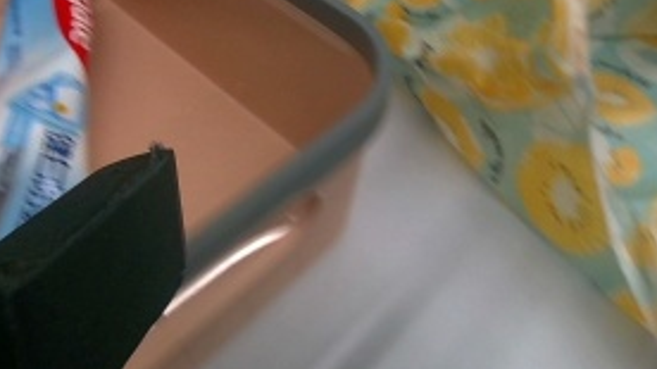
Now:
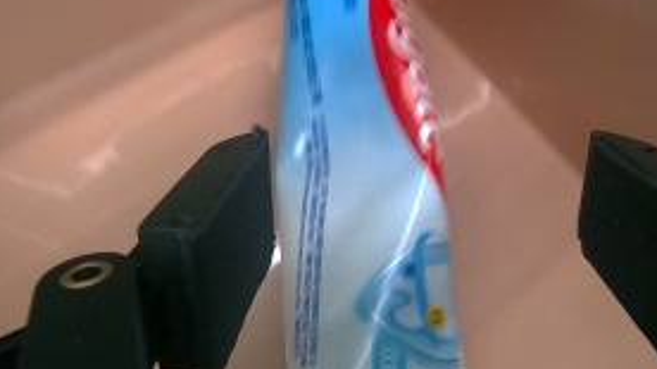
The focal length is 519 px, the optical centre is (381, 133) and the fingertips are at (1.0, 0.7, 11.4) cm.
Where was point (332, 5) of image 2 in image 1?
out of view
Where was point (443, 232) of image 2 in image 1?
[78, 77]
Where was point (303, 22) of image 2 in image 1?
out of view
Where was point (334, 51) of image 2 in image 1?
[29, 5]
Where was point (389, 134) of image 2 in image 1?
[53, 35]
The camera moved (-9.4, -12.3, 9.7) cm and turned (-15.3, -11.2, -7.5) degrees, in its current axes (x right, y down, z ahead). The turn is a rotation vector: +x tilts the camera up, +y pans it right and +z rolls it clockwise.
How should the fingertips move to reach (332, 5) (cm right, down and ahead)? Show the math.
Same point in image 1: out of view, so can't triangulate
Depth by eye ≈ 15.8 cm
Right of the camera = (x - centre x) * depth / focal length = (332 - 381) * 15.8 / 519 = -1.5 cm
Down from the camera = (y - centre y) * depth / focal length = (5 - 133) * 15.8 / 519 = -3.9 cm
Offset = (right, down, depth) - fingertips = (-1.5, -3.9, 15.8) - (1.0, 0.7, 11.4) = (-2.5, -4.6, 4.4) cm
Would closing now pinch that exact spot? no
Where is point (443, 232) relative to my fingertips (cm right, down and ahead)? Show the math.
Same point in image 1: (78, 77)
Lens distortion: small
With the camera's turn undone = (78, 77) rotated by (15.3, 11.2, 7.5) degrees = (203, -92)
Parallax in y = -92 - 232 = -324 px
Pixels from centre = -92 - 133 = -225 px
Depth = (focal length * move down - pixels from centre * move ahead) / parallax = (519 * (-12.3) - (-225) * 9.7) / (-324) = (-6383.7 - (-2182.5)) / (-324) = -4201.2 / (-324) = 13.0 cm
Right of the camera = (x - centre x) * depth / focal length = (443 - 381) * 13.0 / 519 = 1.6 cm
Down from the camera = (y - centre y) * depth / focal length = (232 - 133) * 13.0 / 519 = 2.5 cm
Offset = (right, down, depth) - fingertips = (1.6, 2.5, 13.0) - (1.0, 0.7, 11.4) = (0.6, 1.8, 1.6) cm
Would closing now pinch that exact spot? no
